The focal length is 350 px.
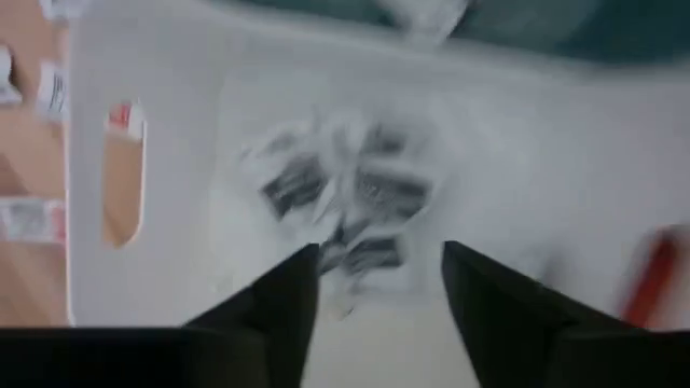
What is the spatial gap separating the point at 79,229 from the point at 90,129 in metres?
0.04

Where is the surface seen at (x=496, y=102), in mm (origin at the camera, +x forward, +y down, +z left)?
(155, -41, -67)

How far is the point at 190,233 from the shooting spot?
7.84 inches

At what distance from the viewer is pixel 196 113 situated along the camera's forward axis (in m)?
0.18

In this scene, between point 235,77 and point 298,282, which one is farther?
point 235,77

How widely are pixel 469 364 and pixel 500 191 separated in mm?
96

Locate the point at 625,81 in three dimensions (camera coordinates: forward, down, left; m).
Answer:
(0.144, -0.047, -0.117)

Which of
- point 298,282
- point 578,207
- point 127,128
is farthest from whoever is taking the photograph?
point 127,128

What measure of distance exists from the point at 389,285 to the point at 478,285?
0.11 m

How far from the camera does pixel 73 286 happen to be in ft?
0.41

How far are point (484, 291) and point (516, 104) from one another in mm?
107

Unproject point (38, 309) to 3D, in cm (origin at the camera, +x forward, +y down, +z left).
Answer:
(23.7, 8.0, 21.2)

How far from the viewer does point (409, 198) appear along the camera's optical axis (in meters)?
0.16

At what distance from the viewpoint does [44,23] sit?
189mm

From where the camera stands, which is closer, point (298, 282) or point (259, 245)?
point (298, 282)

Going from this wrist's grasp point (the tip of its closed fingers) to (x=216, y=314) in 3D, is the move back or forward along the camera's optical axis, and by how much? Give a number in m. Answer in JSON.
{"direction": "back", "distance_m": 0.047}

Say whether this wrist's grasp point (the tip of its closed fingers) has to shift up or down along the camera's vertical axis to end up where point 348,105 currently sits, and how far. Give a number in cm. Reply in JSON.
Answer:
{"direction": "up", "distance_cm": 6.0}

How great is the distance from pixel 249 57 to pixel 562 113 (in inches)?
5.76

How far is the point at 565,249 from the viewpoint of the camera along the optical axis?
0.536 feet

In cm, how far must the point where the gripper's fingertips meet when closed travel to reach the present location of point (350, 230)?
6.3

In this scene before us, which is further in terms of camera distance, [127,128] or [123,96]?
[127,128]

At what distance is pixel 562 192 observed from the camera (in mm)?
158

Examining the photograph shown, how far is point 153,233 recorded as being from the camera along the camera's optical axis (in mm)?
162

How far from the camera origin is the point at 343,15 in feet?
0.51

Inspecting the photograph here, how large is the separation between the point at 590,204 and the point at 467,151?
60 mm

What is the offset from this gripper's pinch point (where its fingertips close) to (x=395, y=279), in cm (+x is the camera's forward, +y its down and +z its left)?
(7.3, 2.6, -1.5)

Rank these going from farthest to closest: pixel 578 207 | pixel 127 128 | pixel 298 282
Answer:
pixel 127 128
pixel 578 207
pixel 298 282
